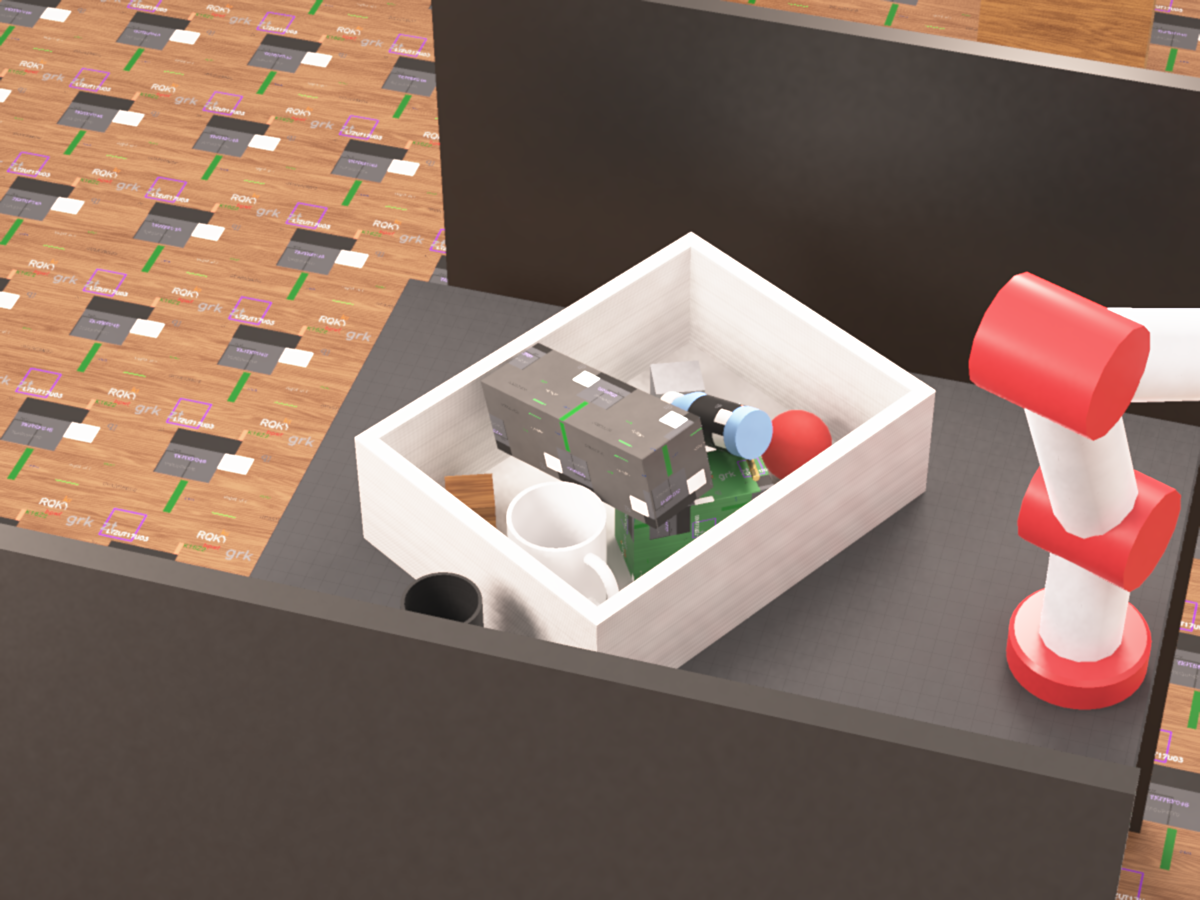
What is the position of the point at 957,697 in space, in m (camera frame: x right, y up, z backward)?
(0.296, -0.205, -2.343)

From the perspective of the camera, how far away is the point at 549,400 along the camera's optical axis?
2.39 metres

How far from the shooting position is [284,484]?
358.9 centimetres

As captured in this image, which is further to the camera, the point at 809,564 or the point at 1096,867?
the point at 809,564

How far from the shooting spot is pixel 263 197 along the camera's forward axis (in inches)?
158.11

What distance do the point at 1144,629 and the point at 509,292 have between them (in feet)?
2.73

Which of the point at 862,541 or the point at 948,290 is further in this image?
the point at 948,290

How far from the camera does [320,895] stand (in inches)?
73.59

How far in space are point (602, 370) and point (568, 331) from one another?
0.270 ft

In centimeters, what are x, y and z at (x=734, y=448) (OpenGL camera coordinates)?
(11.3, 0.1, -238.5)

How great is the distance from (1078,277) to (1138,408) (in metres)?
0.17

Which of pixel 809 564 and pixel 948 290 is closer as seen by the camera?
pixel 809 564

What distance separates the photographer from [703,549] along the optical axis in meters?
2.30

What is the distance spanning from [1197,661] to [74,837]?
1798 mm

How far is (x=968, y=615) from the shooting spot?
241.0 cm

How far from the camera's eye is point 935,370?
279.9 cm

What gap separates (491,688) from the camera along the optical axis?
167.4 centimetres
